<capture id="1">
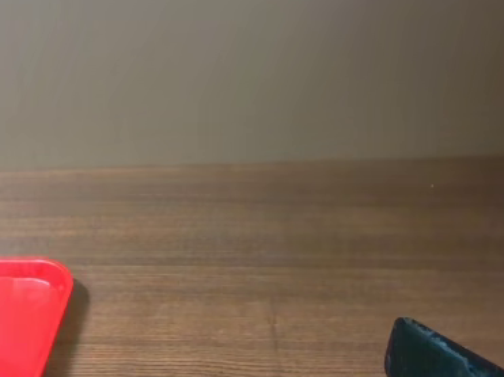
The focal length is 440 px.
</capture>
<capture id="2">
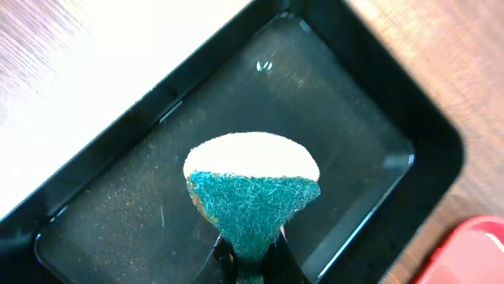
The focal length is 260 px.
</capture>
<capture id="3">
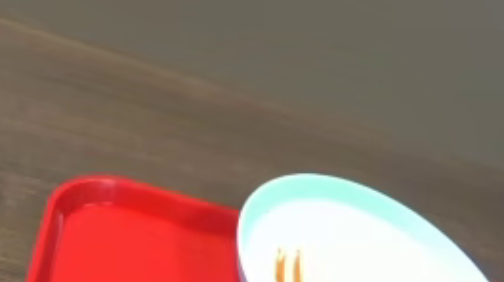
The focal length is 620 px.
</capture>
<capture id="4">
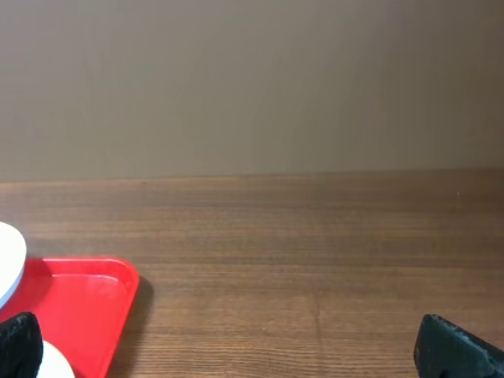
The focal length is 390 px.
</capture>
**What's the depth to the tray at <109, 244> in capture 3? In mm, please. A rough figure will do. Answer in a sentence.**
It's about 362 millimetres away.

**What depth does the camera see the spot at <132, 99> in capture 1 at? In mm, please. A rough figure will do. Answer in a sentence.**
The camera is 573 millimetres from the spot at <132, 99> in capture 1.

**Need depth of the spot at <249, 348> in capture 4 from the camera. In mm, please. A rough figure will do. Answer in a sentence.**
It's 318 millimetres away.

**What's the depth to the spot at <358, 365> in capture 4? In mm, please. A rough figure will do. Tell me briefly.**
Roughly 303 millimetres from the viewpoint.

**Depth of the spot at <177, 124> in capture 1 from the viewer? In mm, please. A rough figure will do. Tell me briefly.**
599 millimetres from the camera.

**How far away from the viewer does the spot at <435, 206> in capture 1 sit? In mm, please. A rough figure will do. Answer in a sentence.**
Its depth is about 543 millimetres.

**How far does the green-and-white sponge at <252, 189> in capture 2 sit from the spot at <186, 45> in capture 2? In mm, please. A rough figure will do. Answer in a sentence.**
The distance is about 156 millimetres.

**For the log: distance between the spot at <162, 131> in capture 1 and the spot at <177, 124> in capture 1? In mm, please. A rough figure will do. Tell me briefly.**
Around 23 millimetres.

